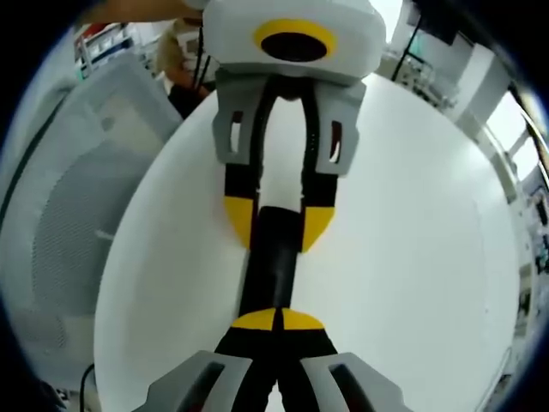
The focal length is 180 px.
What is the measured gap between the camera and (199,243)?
153 mm

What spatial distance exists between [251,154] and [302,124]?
0.506ft

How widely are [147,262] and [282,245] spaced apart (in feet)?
0.436

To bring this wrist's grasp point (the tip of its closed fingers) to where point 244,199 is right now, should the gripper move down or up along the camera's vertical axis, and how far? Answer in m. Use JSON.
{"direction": "up", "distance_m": 0.069}

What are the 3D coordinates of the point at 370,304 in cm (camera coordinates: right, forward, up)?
(8.8, 14.0, -7.9)

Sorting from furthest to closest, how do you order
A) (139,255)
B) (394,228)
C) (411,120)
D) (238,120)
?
(411,120) → (394,228) → (139,255) → (238,120)

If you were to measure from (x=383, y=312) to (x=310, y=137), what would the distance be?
0.168 meters

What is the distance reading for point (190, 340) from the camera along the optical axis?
0.119 meters

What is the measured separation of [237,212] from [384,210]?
159 millimetres

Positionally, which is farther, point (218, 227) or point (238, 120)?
point (218, 227)

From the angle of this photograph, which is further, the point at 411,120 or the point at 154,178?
the point at 411,120

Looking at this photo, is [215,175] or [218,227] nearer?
[218,227]

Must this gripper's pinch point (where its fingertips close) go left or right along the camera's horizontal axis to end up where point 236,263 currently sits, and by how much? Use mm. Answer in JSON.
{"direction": "left", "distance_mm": 45}

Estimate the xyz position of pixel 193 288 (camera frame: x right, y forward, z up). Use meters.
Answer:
(-0.072, 0.137, -0.060)

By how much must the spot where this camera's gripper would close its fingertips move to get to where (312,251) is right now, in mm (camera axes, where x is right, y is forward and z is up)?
(21, 29, 27)

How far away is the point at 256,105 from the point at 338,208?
0.412ft

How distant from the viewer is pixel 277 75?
0.085 m

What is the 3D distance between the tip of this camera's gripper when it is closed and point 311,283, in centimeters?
2.7

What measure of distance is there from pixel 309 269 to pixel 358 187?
0.108 m

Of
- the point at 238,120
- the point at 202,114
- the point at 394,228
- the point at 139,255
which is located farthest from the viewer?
the point at 202,114

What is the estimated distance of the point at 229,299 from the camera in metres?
0.137

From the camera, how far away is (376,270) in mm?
153

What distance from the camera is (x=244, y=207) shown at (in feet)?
0.409

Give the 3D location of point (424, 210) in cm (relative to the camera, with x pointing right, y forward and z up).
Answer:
(19.9, 18.5, 1.2)

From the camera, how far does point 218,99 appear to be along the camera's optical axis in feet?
0.293

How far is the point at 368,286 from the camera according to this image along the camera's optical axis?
0.481 ft

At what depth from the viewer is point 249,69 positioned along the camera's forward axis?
0.239 ft
